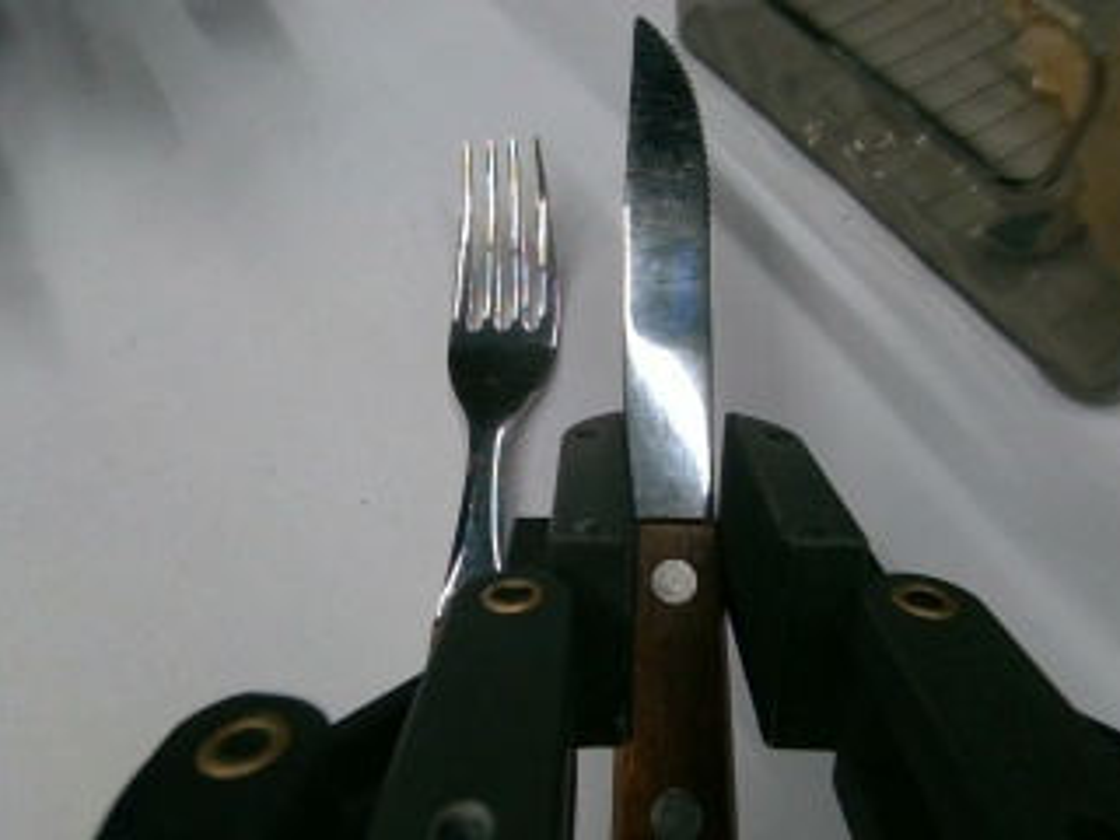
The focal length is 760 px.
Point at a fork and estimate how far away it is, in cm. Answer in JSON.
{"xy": [509, 299], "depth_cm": 17.3}
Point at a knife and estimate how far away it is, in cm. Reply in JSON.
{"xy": [673, 761], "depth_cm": 7.5}
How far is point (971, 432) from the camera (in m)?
0.149
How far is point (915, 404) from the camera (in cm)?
15.3
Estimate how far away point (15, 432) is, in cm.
16.8
